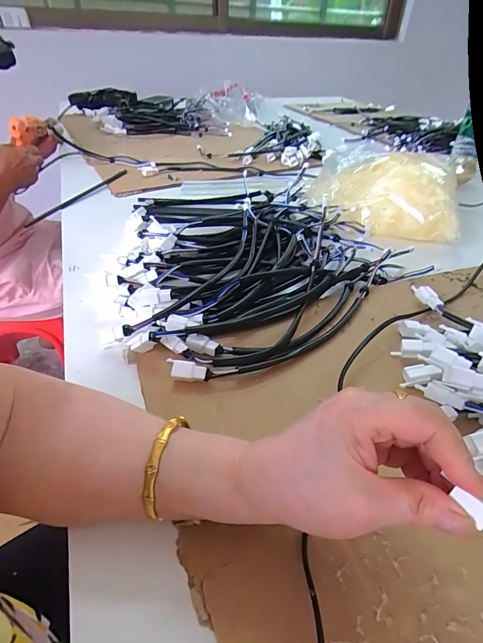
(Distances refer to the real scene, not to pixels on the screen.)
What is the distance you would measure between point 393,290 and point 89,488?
39.4cm

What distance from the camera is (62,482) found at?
208 millimetres

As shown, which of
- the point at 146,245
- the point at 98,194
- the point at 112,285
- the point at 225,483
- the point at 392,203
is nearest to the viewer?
the point at 225,483

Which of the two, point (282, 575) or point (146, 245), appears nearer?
point (282, 575)

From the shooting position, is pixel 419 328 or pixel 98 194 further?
pixel 98 194

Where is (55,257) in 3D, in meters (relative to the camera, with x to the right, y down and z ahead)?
(-0.462, -0.159, 0.914)

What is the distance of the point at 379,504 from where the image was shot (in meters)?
0.176

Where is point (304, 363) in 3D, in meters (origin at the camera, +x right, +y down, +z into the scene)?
(0.060, 0.040, 0.353)

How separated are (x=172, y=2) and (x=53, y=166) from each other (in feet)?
5.825

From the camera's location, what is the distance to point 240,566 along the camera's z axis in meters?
0.218

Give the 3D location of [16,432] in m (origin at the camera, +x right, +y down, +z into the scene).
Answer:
(-0.133, 0.066, 0.219)

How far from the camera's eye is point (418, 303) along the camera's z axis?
0.442 meters

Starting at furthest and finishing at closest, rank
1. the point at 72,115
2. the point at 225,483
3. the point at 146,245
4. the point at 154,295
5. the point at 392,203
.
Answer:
the point at 72,115, the point at 392,203, the point at 146,245, the point at 154,295, the point at 225,483

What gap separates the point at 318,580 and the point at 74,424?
170 millimetres

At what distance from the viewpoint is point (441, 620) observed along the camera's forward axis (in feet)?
0.665

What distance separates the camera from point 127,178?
2.555ft

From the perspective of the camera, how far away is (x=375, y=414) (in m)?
0.179

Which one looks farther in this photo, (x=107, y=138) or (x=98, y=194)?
(x=107, y=138)

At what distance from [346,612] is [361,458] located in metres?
0.095

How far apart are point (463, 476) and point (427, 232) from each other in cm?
47.4

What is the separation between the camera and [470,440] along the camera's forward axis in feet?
0.861

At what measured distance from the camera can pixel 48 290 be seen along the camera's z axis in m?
0.887

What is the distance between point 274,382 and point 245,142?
35.71 inches
